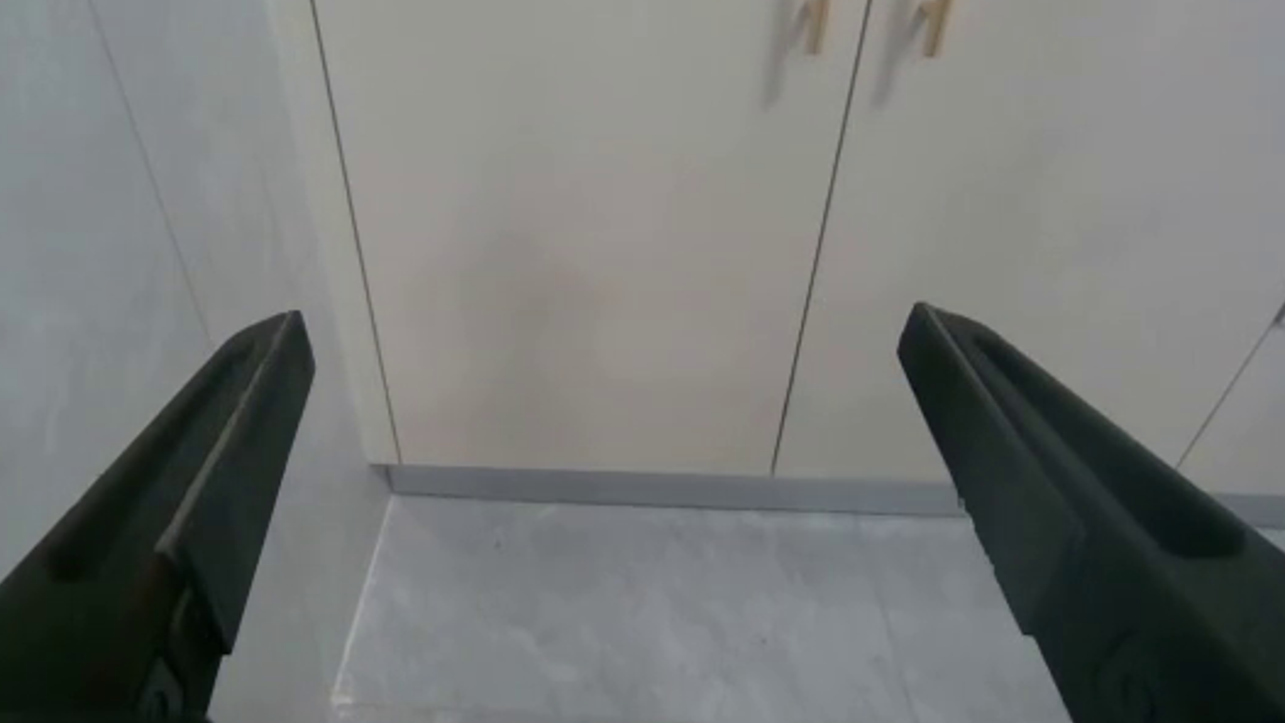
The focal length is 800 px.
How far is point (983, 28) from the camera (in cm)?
54.0
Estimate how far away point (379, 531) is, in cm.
86.1
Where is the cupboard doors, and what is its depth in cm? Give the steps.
Location: (580, 164)
Edge pixels: (353, 197), (826, 197)
Span in the image = 826 - 353 = 473 px
Real span ≈ 37.3 cm
Depth = focal length × real span / span in the image = 800 × 37.3 / 473 = 63.1 cm
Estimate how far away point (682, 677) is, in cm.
75.5
